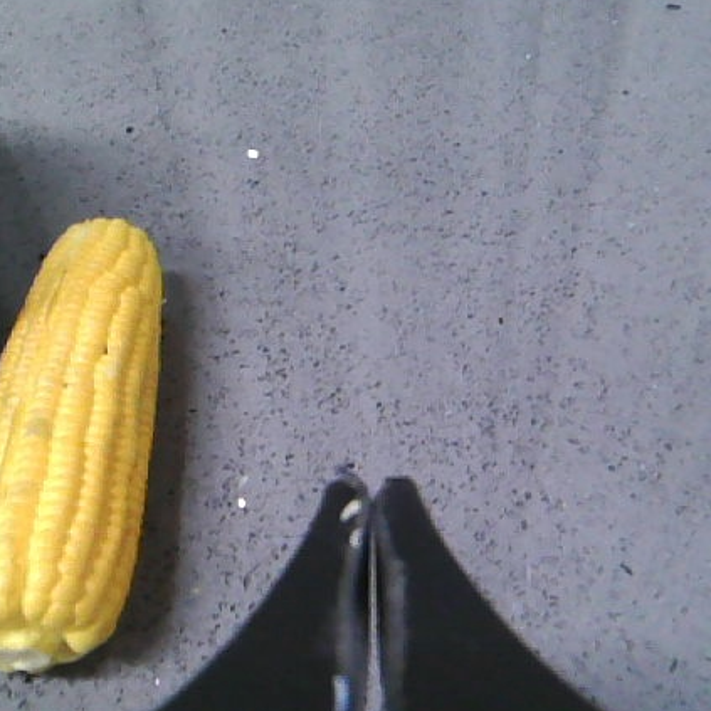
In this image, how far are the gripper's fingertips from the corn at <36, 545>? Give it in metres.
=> 0.124
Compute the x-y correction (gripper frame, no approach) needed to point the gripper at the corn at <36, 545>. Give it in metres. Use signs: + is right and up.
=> [-0.082, -0.055]
